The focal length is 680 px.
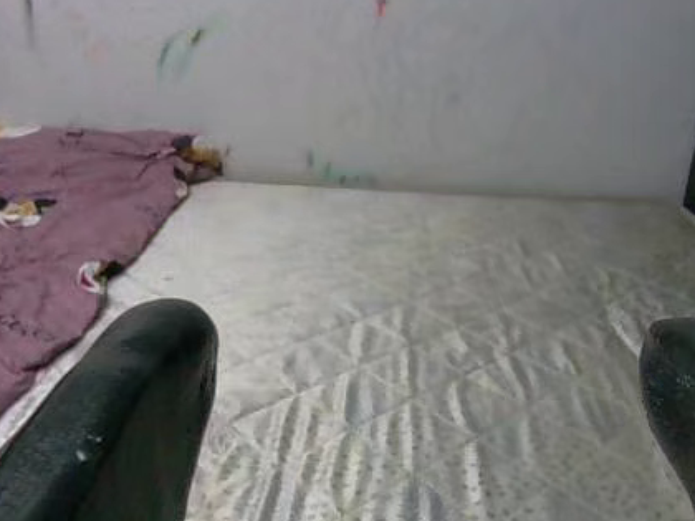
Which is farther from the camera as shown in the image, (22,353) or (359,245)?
(359,245)

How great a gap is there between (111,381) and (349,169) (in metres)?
1.426

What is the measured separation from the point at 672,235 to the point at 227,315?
2.850 ft

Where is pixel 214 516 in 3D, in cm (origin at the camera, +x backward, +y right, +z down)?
(-61.7, -12.3, 23.7)

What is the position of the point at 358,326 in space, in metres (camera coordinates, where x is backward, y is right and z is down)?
(-0.937, 0.015, 0.093)

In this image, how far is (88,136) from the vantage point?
1474 millimetres

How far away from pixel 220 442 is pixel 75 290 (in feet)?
1.300

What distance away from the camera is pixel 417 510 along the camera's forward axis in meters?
0.627

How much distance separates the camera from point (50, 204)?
1.257 m

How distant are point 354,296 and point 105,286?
37.2cm

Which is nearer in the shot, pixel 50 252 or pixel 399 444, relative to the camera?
pixel 399 444

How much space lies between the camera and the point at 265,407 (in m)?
0.766

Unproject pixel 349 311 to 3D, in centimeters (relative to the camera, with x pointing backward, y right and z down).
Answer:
(-97.7, 0.4, 7.5)

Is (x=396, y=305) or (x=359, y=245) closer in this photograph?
(x=396, y=305)

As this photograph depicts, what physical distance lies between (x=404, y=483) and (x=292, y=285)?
0.452 m

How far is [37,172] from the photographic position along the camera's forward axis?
136.3cm

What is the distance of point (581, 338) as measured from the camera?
3.027ft

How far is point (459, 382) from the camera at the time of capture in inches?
32.16

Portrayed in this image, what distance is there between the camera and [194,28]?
4.624 ft

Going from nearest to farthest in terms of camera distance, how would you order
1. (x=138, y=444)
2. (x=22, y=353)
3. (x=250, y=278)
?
1. (x=138, y=444)
2. (x=22, y=353)
3. (x=250, y=278)

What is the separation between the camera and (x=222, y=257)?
3.724 feet

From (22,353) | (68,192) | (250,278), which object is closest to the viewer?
(22,353)

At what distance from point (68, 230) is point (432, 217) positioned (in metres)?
0.659
